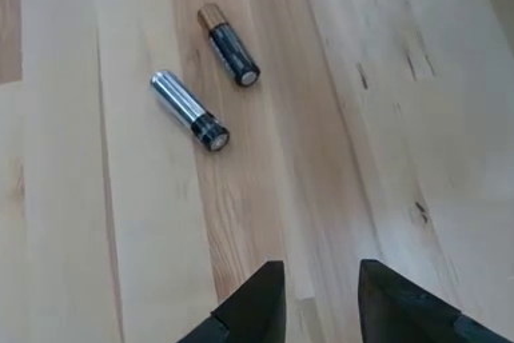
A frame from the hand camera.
In the gripper's frame, where vertically is the black-and-copper battery located at (226, 43) compared with the gripper's line of pointing?
5.8cm up
Quick sanity check: is the black-and-silver battery located at (199, 122) closer than 20cm to the end effector tips?
yes
Is the black-and-copper battery located at (226, 43) still farther away than 10cm along the line the tool tip is pointing?
yes
